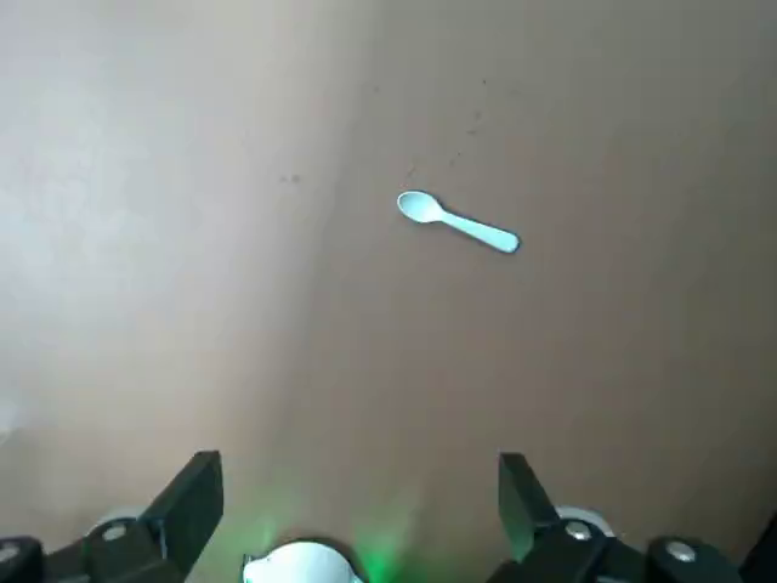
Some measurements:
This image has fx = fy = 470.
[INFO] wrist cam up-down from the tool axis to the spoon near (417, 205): Up: 11.1cm.
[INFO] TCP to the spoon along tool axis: 41.7cm.
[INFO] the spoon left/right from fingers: Right: 3.9cm.
